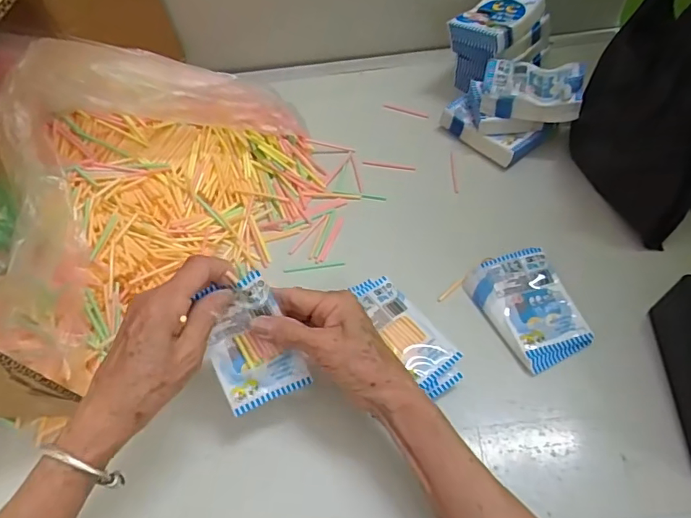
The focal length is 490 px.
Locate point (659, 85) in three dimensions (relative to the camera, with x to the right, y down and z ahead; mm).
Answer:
(265, -146, 414)

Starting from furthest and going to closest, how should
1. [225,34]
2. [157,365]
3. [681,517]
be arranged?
[225,34], [681,517], [157,365]

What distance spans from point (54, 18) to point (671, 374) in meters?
0.703

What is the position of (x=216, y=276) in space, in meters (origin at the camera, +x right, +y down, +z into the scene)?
(-0.092, 0.013, 0.350)

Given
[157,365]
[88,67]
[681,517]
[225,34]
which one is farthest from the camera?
[225,34]

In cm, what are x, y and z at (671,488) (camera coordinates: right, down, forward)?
(25.6, 18.0, 38.6)

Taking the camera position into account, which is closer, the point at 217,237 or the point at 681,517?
the point at 681,517

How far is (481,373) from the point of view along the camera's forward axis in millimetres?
442

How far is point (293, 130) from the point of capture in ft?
1.936

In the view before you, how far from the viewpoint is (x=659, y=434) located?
0.405 metres

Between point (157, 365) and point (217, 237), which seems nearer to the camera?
point (157, 365)

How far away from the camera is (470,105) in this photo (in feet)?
1.946

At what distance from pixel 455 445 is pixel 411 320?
0.127 meters

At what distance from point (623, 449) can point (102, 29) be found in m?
0.692

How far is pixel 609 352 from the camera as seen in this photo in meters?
0.445

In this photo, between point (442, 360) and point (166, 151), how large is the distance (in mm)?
390

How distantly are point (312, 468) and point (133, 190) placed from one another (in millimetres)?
350

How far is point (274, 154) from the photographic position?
0.581m

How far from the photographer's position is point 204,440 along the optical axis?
42.9 centimetres

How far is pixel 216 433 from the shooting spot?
1.417 ft

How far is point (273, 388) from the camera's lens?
1.290 ft

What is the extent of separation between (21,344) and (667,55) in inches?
23.22
